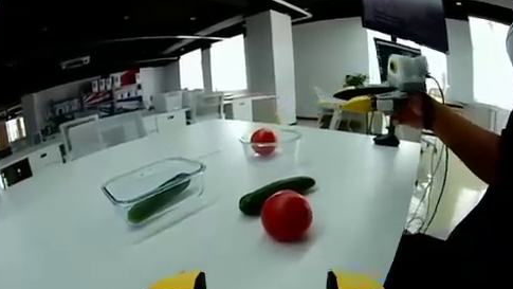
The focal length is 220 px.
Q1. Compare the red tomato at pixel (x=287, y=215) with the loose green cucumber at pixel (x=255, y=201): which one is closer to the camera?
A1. the red tomato

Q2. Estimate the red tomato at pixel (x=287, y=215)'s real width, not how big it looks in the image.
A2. around 69 millimeters

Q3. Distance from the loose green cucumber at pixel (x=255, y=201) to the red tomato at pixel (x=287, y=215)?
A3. around 90 millimeters

